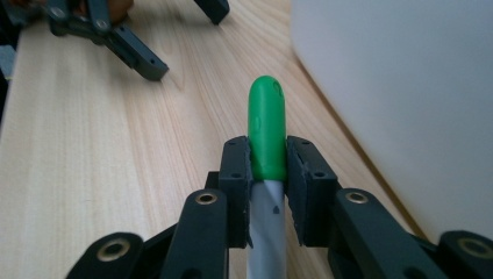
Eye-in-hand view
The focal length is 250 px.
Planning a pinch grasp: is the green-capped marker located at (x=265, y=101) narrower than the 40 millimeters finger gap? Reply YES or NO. YES
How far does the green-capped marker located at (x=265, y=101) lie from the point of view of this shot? 117 millimeters
